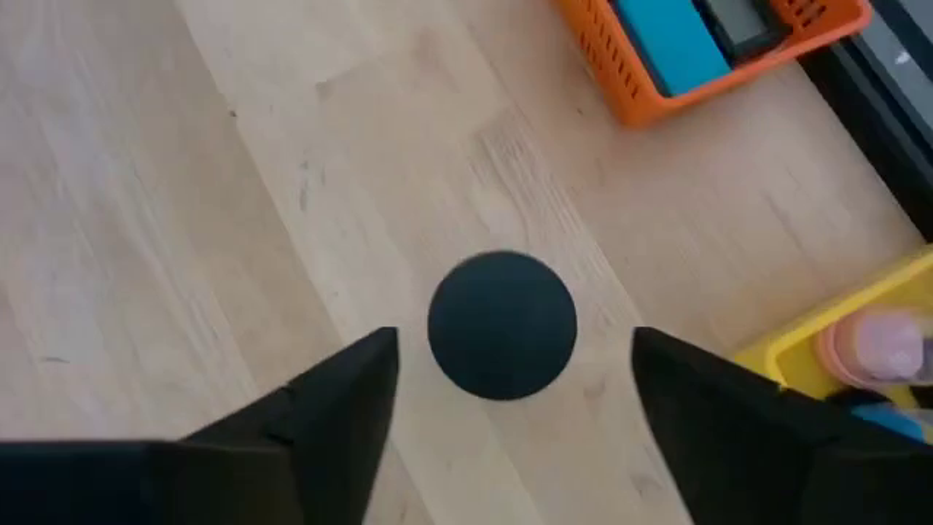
How far ahead along the tool axis is the blue block located at (662, 22) from the TCP? Reply in plain English.
167 millimetres or so.
how far is the hand from the yellow tray located at (795, 371) at the finger tips
Reply in plain English.
It measures 205 millimetres.
Would the gripper have to move left or right to meet the blue block located at (662, 22)? Reply in plain English.
Hmm, right.
Based on the wrist camera, what up or down move of the end effector aligns it with the blue block located at (662, 22)? Reply in plain English.
Offset is 86 millimetres up.
